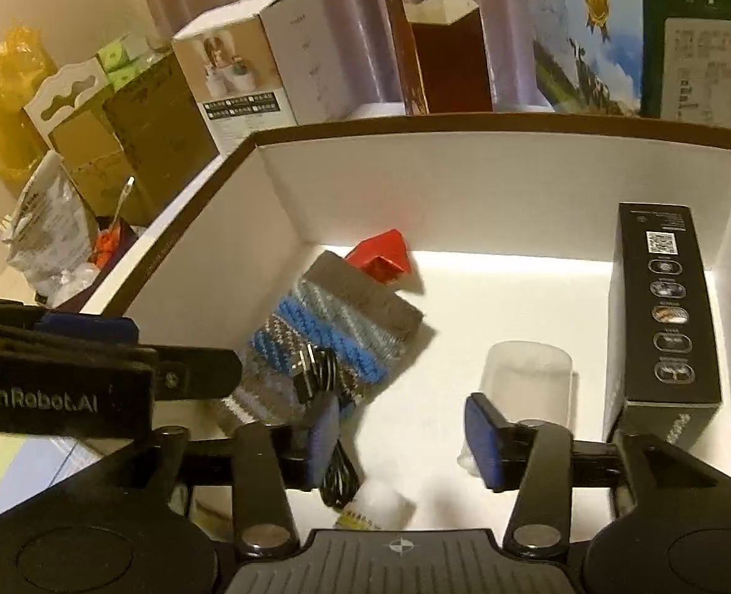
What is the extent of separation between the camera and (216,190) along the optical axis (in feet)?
0.98

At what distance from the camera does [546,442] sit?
84mm

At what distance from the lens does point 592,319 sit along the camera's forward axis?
271mm

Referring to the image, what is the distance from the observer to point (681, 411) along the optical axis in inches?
5.83

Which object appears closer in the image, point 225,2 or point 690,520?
point 690,520

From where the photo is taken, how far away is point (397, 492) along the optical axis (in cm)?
22.3

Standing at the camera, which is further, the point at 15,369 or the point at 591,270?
the point at 591,270

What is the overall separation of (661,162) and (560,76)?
0.750 ft

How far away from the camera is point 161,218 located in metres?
0.52

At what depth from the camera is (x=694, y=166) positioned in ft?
0.70

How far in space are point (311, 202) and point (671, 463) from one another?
32.1 centimetres

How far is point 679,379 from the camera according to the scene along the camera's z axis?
0.499 feet

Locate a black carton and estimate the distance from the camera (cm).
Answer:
(668,315), 17.2 cm

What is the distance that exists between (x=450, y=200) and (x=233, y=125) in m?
0.32

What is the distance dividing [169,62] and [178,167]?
0.30m

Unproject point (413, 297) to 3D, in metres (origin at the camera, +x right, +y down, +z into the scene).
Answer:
(0.034, 0.001, 0.327)

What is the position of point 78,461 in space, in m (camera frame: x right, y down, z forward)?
(-0.238, 0.134, 0.310)

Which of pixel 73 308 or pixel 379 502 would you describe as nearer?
pixel 379 502
